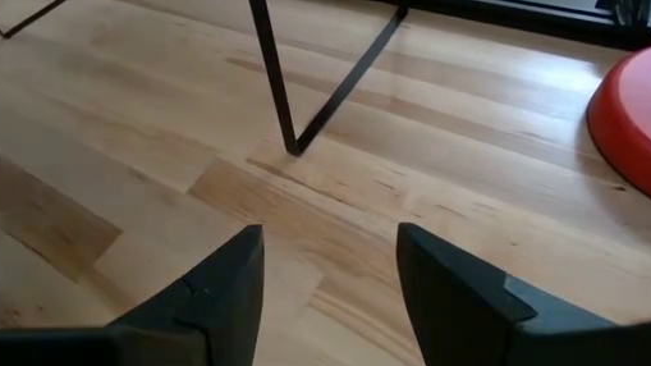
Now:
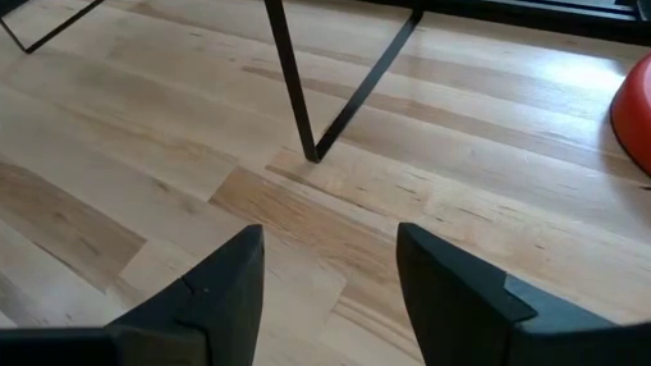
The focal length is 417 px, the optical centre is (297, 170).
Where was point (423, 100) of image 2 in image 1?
[406, 97]
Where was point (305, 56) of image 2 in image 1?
[288, 50]
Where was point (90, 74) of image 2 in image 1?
[69, 62]
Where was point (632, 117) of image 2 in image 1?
[607, 119]
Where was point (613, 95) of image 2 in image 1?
[589, 97]
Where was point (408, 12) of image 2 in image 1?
[393, 8]
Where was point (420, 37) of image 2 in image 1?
[404, 34]
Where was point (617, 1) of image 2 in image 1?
[597, 5]
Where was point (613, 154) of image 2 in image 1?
[588, 154]
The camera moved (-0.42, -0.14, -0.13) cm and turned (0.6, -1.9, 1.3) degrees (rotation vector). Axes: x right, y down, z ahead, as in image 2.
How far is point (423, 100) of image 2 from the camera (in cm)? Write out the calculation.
In image 1: (406, 97)
Lens distortion: small
Without the rotation = (406, 97) rotated by (-0.6, 1.9, -1.3) degrees = (419, 98)
Parallax in x = 419 - 423 = -4 px, too small to triangulate
Depth ≈ 33.1 cm
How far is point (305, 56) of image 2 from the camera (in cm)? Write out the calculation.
In image 1: (288, 50)
Lens distortion: small
Without the rotation = (288, 50) rotated by (-0.6, 1.9, -1.3) degrees = (299, 55)
Parallax in x = 299 - 305 = -6 px, too small to triangulate
Depth ≈ 39.2 cm
